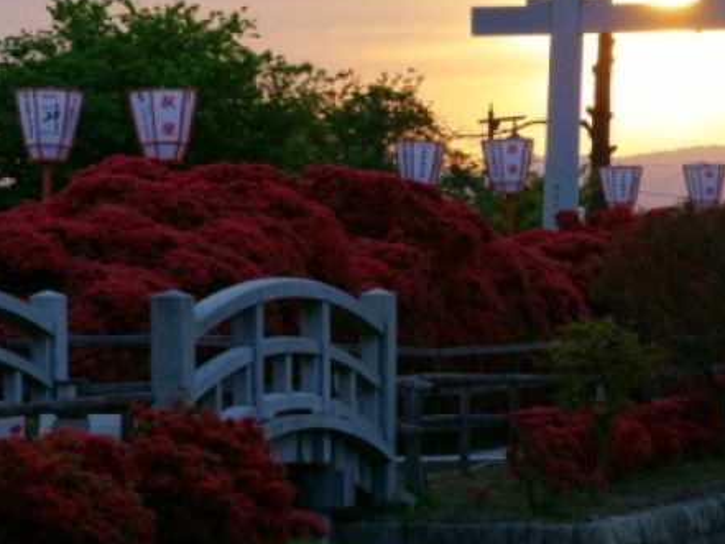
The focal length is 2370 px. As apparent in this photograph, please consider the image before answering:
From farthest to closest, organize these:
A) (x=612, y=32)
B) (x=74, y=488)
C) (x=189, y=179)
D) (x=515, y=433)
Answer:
(x=612, y=32)
(x=189, y=179)
(x=515, y=433)
(x=74, y=488)

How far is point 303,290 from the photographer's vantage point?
18.9m

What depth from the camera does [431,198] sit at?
2801cm

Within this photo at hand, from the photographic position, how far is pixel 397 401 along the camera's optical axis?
900 inches

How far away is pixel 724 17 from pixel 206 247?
1337 centimetres

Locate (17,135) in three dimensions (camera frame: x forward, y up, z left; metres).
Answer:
(42.48, 2.44, 6.18)

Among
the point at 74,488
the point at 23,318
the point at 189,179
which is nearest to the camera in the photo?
the point at 74,488

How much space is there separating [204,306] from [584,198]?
47366 mm

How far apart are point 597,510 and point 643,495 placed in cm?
140

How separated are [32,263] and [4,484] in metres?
8.19

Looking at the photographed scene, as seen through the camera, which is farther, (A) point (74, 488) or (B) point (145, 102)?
(B) point (145, 102)

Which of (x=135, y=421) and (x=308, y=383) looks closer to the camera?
(x=135, y=421)

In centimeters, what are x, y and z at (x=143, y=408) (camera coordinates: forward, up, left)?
(1636, -94, 151)

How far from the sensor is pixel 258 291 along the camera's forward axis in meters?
18.3

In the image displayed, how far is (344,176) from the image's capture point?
28.0 meters

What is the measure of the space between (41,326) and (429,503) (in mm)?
5244

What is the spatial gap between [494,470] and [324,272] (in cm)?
288

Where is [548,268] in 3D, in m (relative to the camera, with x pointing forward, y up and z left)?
(29.85, 0.04, -2.34)

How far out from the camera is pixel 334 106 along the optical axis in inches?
2245

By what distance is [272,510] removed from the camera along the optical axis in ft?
52.2

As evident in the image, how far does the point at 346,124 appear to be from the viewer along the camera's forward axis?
183 ft

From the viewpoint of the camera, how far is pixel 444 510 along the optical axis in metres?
21.2

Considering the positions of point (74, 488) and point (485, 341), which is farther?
point (485, 341)
